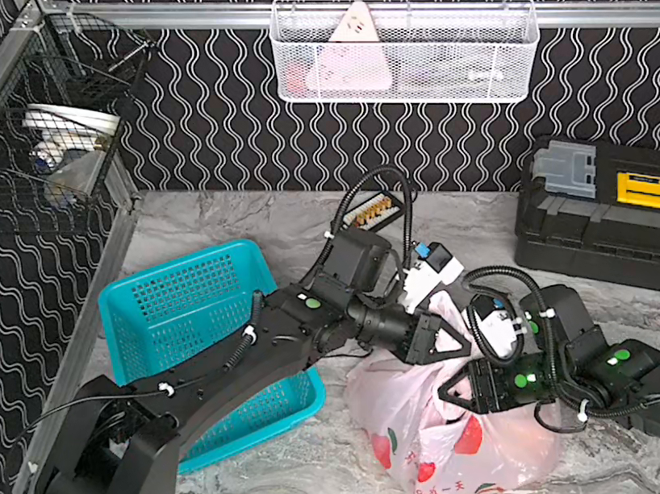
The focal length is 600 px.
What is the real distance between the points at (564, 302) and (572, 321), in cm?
2.4
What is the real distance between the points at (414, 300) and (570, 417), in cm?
38.5
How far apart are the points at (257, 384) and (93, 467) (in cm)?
15.0
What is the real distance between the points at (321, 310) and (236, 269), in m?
0.442
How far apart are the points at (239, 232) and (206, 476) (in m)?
0.475
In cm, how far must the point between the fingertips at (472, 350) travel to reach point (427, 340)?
7.4
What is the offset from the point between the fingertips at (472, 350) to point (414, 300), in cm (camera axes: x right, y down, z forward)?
-7.6, -6.6, -3.9
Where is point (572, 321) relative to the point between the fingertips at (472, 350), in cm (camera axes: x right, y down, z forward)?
9.3, -4.7, -10.7
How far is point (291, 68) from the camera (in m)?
0.893
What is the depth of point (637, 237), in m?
0.974
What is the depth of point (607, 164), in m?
1.036
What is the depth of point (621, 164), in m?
1.032
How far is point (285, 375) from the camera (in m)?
0.597
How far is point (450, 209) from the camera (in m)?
1.213
